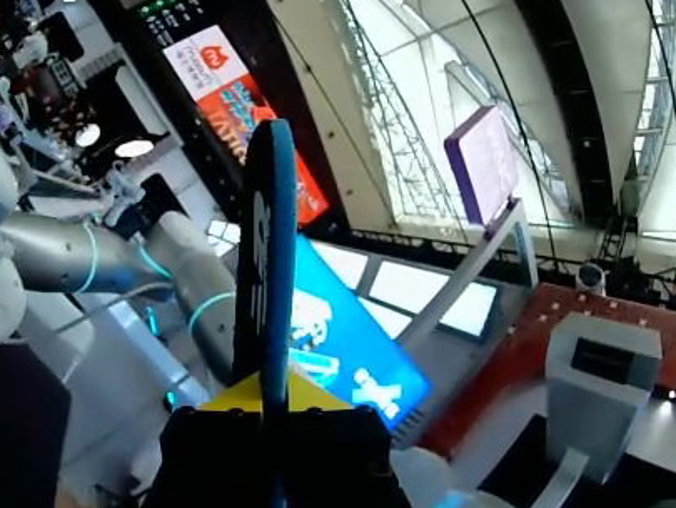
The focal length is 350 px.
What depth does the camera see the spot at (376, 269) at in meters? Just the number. 4.12
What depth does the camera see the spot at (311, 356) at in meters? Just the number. 1.59
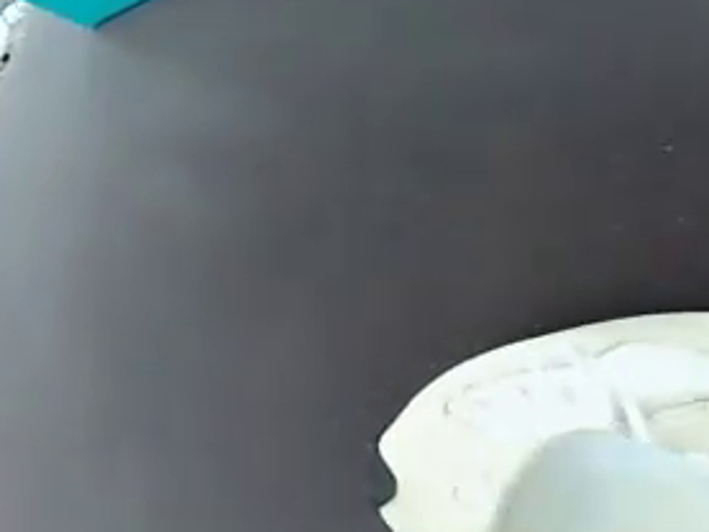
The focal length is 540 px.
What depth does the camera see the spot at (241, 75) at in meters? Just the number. 0.30
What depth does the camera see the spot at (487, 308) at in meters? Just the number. 0.21
